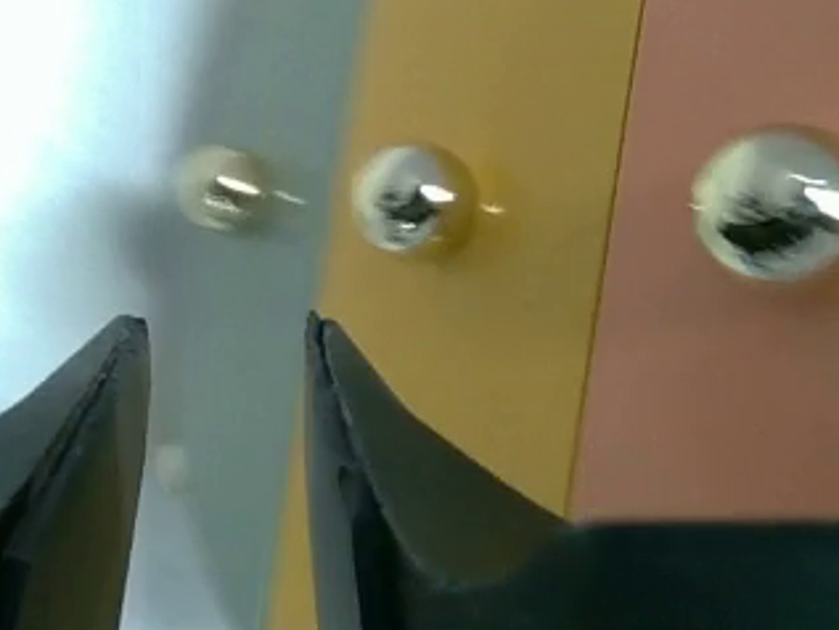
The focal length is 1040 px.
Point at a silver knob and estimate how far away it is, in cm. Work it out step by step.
Pixel: (782, 210)
Edge pixels: (721, 148), (836, 263)
Span in the image = √((836 - 721)² + (263 - 148)²) = 163 px
Actual span ≈ 1.9 cm
Distance from the camera = focal length × actual span / span in the image = 1040 × 1.9 / 163 = 12.1 cm
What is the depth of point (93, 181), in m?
0.302
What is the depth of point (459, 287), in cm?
18.4
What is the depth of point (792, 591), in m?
0.032
